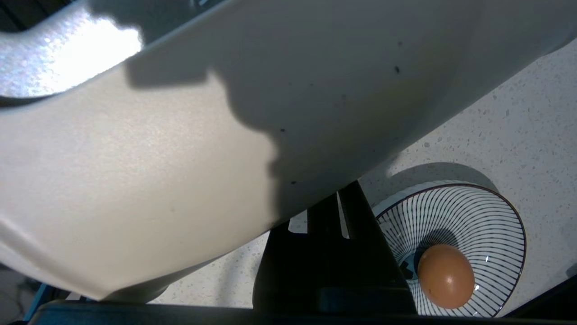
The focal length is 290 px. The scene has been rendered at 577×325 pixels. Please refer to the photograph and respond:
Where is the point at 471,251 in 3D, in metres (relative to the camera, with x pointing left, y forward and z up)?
(-0.167, 0.272, -0.082)

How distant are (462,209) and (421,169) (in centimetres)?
4.6

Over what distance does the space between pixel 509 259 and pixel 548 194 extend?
0.262 feet

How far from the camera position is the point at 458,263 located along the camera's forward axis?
9.13 inches

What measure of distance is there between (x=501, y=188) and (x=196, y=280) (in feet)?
0.934

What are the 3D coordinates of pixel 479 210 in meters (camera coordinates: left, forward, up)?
(-0.156, 0.243, -0.039)

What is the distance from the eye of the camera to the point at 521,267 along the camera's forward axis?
0.875ft

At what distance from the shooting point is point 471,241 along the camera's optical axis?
266 millimetres

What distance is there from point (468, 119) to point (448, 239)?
10.5cm

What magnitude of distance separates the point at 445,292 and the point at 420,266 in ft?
0.083

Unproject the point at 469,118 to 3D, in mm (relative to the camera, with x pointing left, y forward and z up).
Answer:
(-145, 238, 37)

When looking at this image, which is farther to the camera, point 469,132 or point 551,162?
point 551,162

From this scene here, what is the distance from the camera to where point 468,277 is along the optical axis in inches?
9.10

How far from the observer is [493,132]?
24.9 cm

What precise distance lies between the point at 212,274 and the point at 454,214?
0.205 metres

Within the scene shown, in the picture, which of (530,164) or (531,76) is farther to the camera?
(530,164)

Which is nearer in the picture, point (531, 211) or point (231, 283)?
point (231, 283)

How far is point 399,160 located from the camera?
24.4 centimetres

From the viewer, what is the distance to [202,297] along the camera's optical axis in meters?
0.244

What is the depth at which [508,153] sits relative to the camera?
26.0 cm

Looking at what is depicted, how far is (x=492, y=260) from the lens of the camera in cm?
27.2
